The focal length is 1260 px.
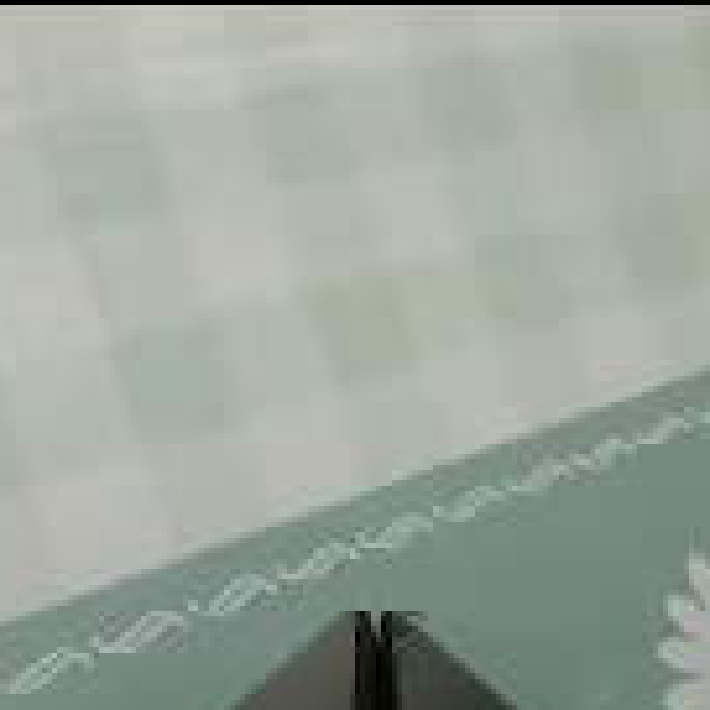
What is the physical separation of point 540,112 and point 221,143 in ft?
0.483

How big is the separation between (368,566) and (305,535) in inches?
1.06

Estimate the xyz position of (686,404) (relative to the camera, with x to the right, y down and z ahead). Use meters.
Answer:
(0.143, 0.021, 0.537)

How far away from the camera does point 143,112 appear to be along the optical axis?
1.483 feet

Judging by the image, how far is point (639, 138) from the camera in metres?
0.558

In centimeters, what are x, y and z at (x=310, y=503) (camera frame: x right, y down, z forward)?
(-1.6, 5.3, 44.6)

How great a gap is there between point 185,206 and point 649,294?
20.9 cm

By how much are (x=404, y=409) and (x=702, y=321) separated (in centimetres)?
16.0

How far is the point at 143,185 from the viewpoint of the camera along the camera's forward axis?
44.6 cm

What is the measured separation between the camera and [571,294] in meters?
0.522

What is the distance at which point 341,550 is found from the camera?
1.469ft

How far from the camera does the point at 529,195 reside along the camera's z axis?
52.3cm

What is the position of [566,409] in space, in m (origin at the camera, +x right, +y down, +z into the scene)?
(0.086, 0.022, 0.508)

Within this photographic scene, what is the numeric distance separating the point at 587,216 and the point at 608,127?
0.044 metres

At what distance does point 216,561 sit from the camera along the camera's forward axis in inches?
16.76

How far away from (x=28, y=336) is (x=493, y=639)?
7.95 inches

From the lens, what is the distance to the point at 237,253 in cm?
45.6

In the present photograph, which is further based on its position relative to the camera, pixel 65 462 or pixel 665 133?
pixel 665 133

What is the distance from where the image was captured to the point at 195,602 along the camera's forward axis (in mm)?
419
